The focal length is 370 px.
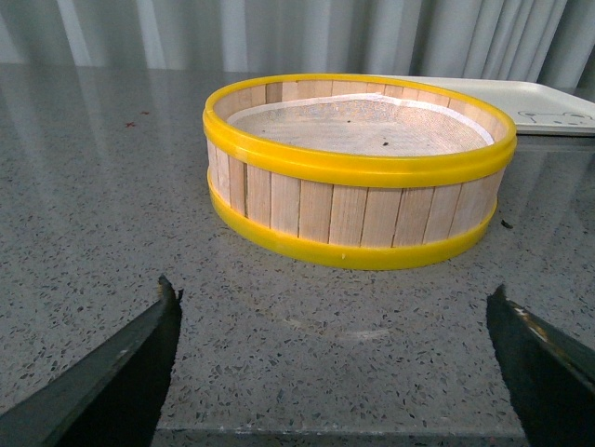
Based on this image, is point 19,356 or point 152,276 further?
point 152,276

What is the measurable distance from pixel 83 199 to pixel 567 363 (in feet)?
0.954

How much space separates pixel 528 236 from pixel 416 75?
591 mm

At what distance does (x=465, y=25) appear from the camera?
0.667m

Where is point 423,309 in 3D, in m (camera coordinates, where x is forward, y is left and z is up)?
(0.188, -0.064, -0.041)

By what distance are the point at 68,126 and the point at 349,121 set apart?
12.13 inches

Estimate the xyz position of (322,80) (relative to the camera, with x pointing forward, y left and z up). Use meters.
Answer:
(0.359, -0.024, 0.144)

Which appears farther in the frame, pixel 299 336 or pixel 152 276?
pixel 152 276

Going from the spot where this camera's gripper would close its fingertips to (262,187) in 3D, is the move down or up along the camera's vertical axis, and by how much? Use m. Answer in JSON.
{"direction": "up", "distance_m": 0.044}

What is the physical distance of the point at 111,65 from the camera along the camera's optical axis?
0.720 metres

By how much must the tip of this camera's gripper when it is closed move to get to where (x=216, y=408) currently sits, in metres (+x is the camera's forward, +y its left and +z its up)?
(0.037, 0.039, -0.046)

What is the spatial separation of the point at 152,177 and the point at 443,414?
0.266 m

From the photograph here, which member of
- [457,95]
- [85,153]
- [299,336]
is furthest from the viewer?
[85,153]

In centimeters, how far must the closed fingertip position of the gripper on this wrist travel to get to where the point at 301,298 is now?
9.2

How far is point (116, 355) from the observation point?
7.3cm

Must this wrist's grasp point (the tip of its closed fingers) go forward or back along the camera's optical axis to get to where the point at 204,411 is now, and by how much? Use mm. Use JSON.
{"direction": "forward", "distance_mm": 36}

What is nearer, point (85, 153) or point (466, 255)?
point (466, 255)

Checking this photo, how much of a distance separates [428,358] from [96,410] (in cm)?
13.7

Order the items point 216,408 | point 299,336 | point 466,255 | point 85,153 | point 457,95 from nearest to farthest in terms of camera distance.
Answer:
point 216,408, point 299,336, point 466,255, point 457,95, point 85,153

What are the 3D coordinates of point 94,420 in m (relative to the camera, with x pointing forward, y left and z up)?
(0.064, 0.035, -0.033)

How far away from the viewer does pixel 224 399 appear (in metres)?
0.142

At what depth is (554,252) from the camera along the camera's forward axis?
236mm

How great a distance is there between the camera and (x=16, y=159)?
12.84 inches

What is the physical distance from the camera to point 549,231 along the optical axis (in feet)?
0.845

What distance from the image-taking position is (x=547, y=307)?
19.3 cm

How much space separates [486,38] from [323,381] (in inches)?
29.69

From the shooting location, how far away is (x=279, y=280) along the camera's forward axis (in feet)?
0.664
